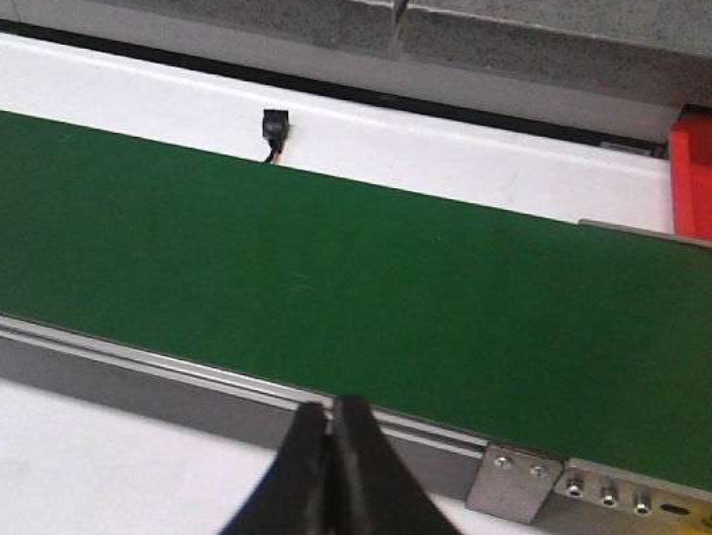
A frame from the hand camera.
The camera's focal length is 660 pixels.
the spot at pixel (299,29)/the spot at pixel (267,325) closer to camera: the spot at pixel (267,325)
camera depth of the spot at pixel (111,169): 40.3 cm
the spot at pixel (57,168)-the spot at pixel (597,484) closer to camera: the spot at pixel (597,484)
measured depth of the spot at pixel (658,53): 47.4 cm
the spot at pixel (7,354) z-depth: 36.6 cm
